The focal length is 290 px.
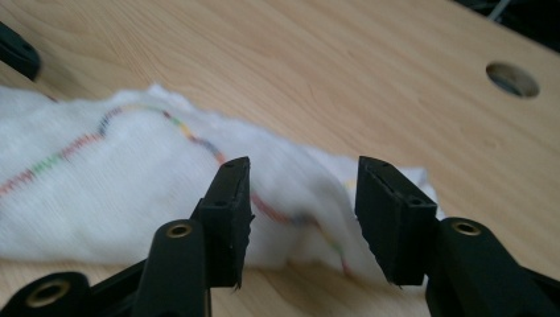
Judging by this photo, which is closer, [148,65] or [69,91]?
[69,91]

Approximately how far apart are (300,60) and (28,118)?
0.620 feet

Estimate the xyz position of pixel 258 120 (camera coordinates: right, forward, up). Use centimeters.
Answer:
(-1.5, 20.5, 2.7)

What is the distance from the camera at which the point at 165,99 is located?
19.9 centimetres

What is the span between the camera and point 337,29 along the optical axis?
10.97 inches

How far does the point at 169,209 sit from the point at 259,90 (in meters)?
0.12

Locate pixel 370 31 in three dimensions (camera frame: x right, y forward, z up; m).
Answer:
(0.091, 0.285, 0.127)

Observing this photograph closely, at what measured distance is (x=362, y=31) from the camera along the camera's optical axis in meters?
0.28

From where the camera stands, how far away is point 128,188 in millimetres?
141

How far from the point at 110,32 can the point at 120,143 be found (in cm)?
14.1

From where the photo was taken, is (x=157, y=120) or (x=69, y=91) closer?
(x=157, y=120)

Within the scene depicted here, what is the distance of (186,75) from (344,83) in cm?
12.6

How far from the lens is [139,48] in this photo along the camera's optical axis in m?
0.23

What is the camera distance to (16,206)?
5.00 inches

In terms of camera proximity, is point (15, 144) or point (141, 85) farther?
point (141, 85)

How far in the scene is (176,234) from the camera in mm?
65

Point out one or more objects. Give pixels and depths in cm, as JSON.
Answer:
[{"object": "cloth", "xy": [99, 192], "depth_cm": 13.8}]

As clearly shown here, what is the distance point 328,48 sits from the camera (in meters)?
0.26
